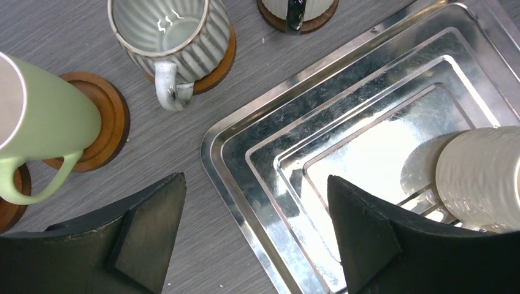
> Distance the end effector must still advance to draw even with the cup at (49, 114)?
Approx. 6.9 centimeters.
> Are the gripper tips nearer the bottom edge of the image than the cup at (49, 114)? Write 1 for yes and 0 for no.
1.
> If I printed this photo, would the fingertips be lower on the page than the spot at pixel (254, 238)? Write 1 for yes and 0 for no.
0.
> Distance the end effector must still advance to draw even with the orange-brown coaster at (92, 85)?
Approx. 15.4 centimeters.
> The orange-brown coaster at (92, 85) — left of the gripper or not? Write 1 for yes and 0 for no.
1
